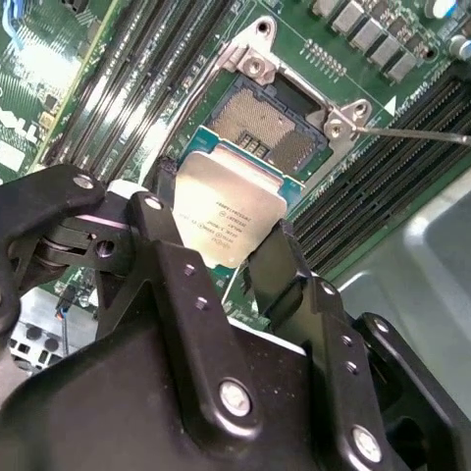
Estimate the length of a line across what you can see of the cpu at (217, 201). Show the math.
Physical size ~ 4.3 cm
Edge pixels: (176, 177), (269, 233)
Size in the image = sqrt((269 - 176)**2 + (233 - 177)**2) = 109 px
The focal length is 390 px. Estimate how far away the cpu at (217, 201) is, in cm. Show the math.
Distance from the camera = focal length * physical size / size in the image = 390 * 4.3 / 109 = 15.4 cm
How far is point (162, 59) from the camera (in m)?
0.162
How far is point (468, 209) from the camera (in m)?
0.180
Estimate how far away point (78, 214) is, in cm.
10.0
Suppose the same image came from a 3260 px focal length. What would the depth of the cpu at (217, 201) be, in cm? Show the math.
Distance from the camera = focal length * physical size / size in the image = 3260 * 4.3 / 109 = 128.6 cm
